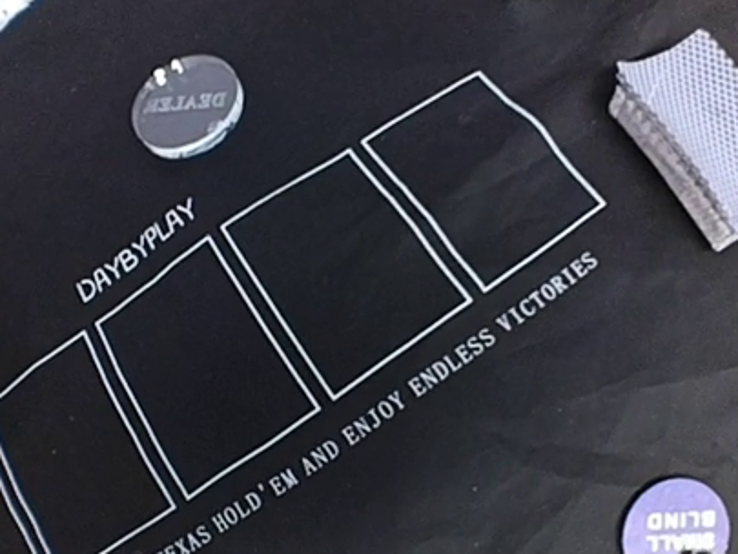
Query: Can you tell how far point <272, 327> is from the camera in centimeters? Round it.
Result: 26
Query: From where this photo was taken, how far away is point <285, 215> in centimeters? Round it.
Result: 28
Query: Checking: how far is point <214, 483> from my camera right now in centimeters? Round it.
Result: 24
Query: does the camera sit more than 38 cm from point <243, 434>
Result: no
